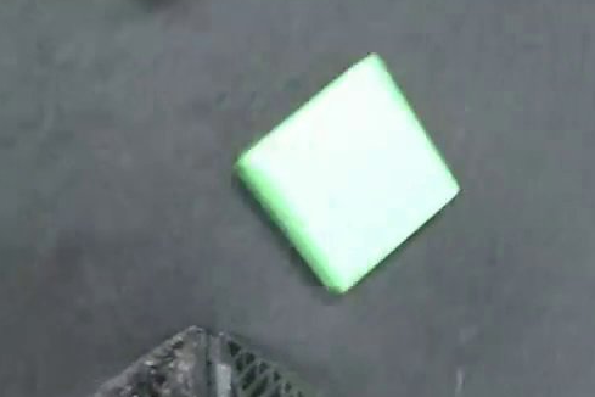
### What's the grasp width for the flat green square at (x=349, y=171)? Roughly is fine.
0.04 metres

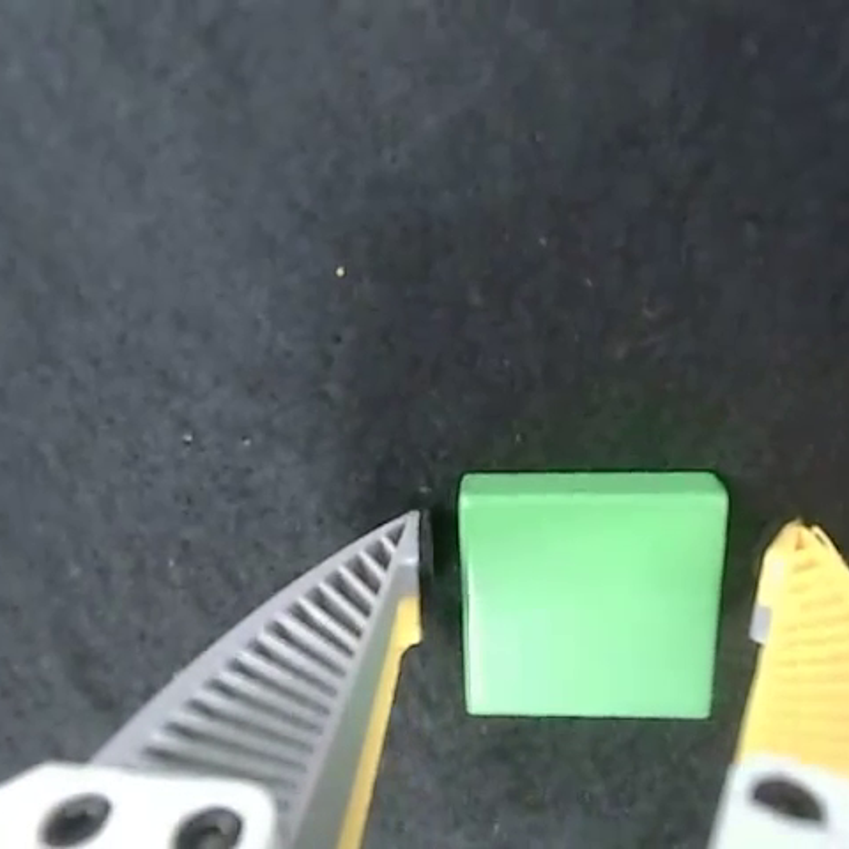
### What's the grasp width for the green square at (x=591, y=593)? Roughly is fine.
0.04 metres

